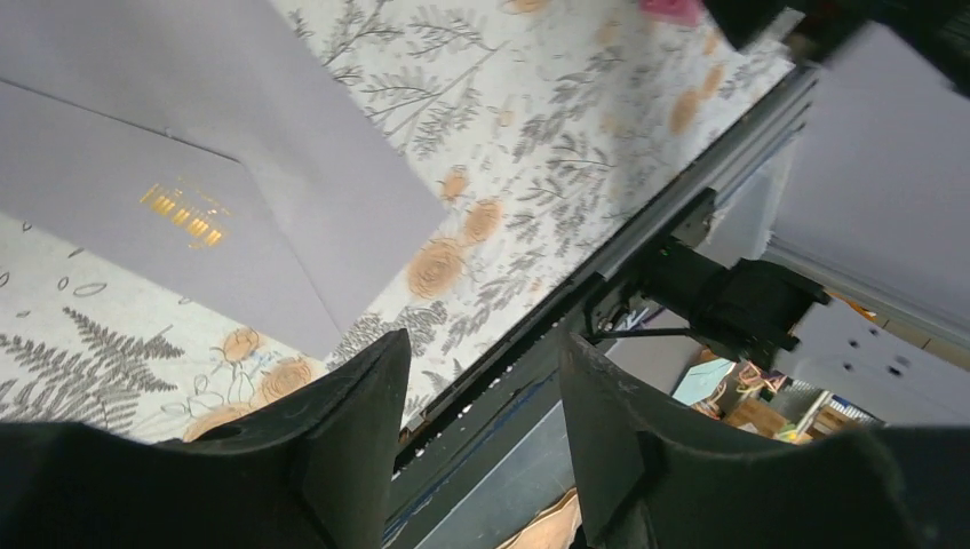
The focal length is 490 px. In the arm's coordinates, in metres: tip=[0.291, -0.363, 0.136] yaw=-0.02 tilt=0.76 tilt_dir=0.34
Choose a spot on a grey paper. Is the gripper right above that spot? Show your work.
Grey paper: at (197, 69)
Going straight down, the gripper lands at: (303, 202)
Gap right in the picture ≈ -0.025 m
Gap up in the picture ≈ 0.063 m
Picture right, in the arm's axes = (cos(yaw), sin(yaw)) = (cos(-0.02), sin(-0.02)) = (1.000, -0.020)
Picture up, in the arm's axes = (-sin(yaw), cos(yaw)) = (0.020, 1.000)
Move = gap right * picture right + gap up * picture up = -0.025 * (1.000, -0.020) + 0.063 * (0.020, 1.000) = (-0.024, 0.064) m
Target = tip + move = (0.291, -0.363) + (-0.024, 0.064) = (0.267, -0.299) m
Distance to move = sqrt((-0.024)^2 + 0.064^2) = 0.068 m
Lined up (within 0.02 m)? 0.068 >= 0.02, so no
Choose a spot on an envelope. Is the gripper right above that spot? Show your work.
Envelope: at (197, 159)
Going straight down, the gripper lands at: (303, 202)
Gap right in the picture ≈ -0.036 m
Gap up in the picture ≈ 0.031 m
Picture right, in the arm's axes = (cos(yaw), sin(yaw)) = (cos(-0.02), sin(-0.02)) = (1.000, -0.020)
Picture up, in the arm's axes = (-sin(yaw), cos(yaw)) = (0.020, 1.000)
Move = gap right * picture right + gap up * picture up = -0.036 * (1.000, -0.020) + 0.031 * (0.020, 1.000) = (-0.035, 0.032) m
Target = tip + move = (0.291, -0.363) + (-0.035, 0.032) = (0.256, -0.331) m
Distance to move = sqrt((-0.035)^2 + 0.032^2) = 0.047 m
Lined up (within 0.02 m)? 0.047 >= 0.02, so no
